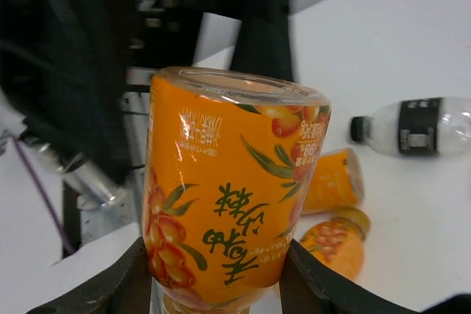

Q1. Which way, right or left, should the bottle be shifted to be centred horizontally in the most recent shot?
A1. left

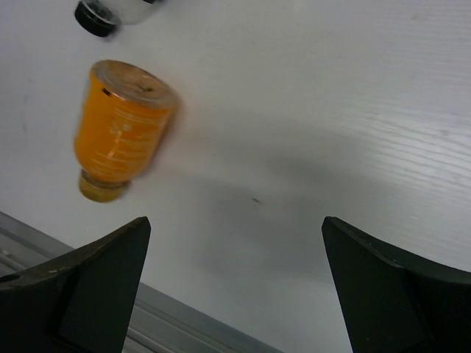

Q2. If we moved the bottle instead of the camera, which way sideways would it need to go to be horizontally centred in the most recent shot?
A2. right

